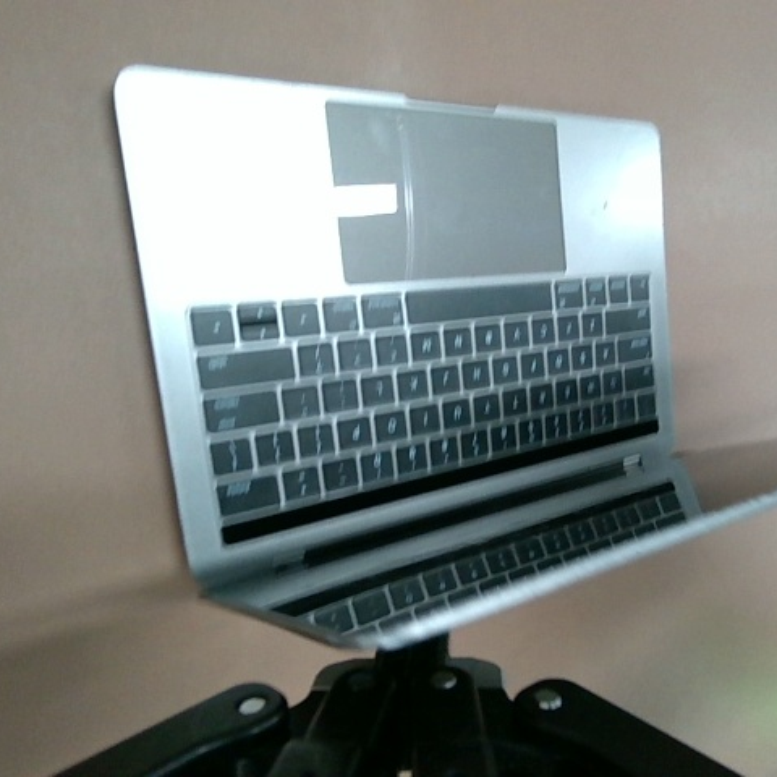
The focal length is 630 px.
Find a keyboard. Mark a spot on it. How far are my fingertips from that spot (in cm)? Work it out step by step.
Where the fingertips would meet: at (420, 632), depth ≈ 16.4 cm
Keyboard: at (337, 397), depth ≈ 29.3 cm
Forward = object depth - fingertip depth = 29.3 - 16.4 = 12.9 cm
Right of the fingertips ≈ -4.7 cm
Down from the fingertips ≈ -6.1 cm
Total distance = √(forward² + right² + down²) = √(12.9² + (-4.7)² + (-6.1)²) = 15.0 cm
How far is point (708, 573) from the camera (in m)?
0.46
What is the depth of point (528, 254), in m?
0.34
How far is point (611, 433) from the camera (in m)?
0.39
